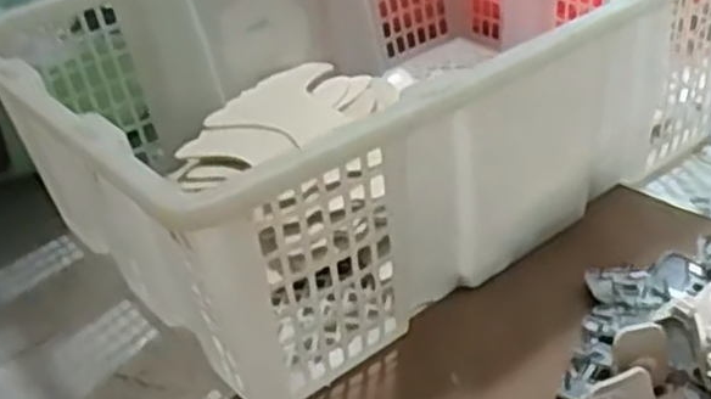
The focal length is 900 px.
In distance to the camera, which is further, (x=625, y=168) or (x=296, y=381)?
(x=625, y=168)

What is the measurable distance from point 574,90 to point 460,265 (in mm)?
129

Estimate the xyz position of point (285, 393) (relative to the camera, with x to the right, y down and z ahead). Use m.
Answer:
(-0.038, 0.108, 0.507)

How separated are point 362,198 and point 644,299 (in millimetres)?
196

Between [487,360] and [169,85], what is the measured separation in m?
0.36

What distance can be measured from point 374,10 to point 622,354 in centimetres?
45.4

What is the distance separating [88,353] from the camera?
1.930 feet

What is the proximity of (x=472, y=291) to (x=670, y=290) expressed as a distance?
0.12 metres

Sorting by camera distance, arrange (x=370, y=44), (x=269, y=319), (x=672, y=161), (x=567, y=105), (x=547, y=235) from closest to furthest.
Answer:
1. (x=269, y=319)
2. (x=567, y=105)
3. (x=547, y=235)
4. (x=672, y=161)
5. (x=370, y=44)

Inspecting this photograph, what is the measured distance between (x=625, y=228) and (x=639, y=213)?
0.02m

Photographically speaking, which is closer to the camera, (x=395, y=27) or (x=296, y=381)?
(x=296, y=381)

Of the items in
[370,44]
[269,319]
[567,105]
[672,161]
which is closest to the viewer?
[269,319]

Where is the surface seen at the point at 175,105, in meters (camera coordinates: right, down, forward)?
(-0.144, -0.076, 0.740)

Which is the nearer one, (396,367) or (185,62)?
(396,367)

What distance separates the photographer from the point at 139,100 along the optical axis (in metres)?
0.74

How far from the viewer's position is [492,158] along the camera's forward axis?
0.52 metres

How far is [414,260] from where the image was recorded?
0.53 metres

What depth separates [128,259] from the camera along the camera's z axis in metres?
0.62

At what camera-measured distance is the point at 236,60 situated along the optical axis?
759 mm

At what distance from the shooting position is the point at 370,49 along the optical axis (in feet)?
2.75

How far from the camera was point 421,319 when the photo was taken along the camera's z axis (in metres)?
0.56

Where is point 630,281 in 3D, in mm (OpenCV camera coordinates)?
(172, 52, 556)

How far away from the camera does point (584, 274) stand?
57.0cm
